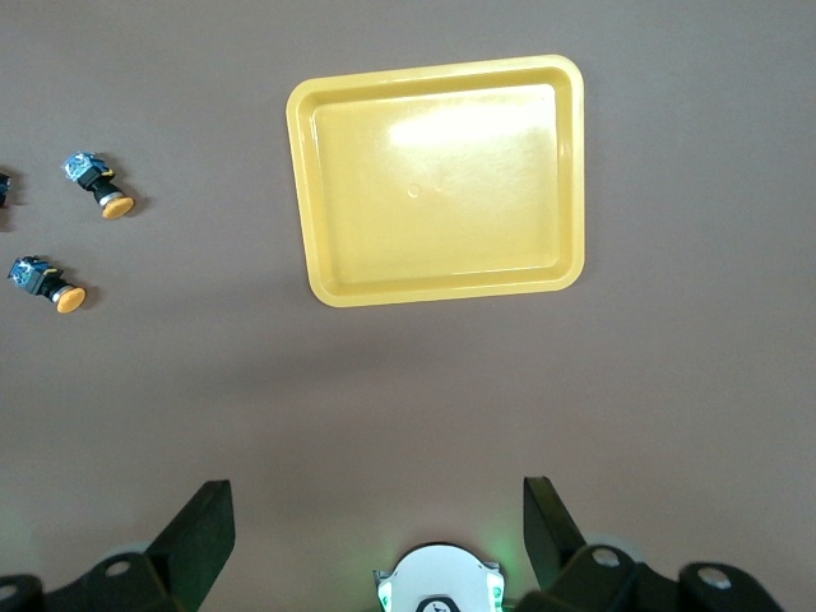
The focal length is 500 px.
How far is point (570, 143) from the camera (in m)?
0.565
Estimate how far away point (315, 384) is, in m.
0.667
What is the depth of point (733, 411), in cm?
65.5
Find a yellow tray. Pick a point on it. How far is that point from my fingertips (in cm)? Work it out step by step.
Where the fingertips would meet: at (378, 487), depth ≈ 16.4 cm
Yellow tray: at (440, 179), depth ≈ 59.6 cm
Forward = object depth − fingertip depth = 59.6 − 16.4 = 43.2 cm
Right of the fingertips ≈ 4.6 cm
Down from the fingertips ≈ -21.6 cm
Straight-line distance = √(forward² + right² + down²) = √(43.2² + 4.6² + (-21.6)²) = 48.5 cm
